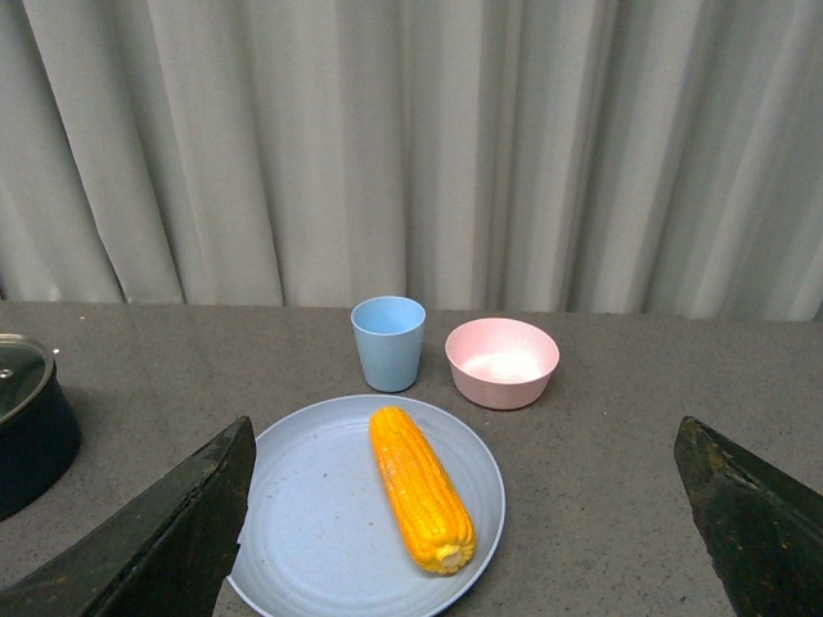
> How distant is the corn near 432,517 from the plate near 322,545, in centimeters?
9.4 cm
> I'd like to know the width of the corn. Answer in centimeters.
4.8 cm
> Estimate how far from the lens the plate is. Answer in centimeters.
38.9 cm
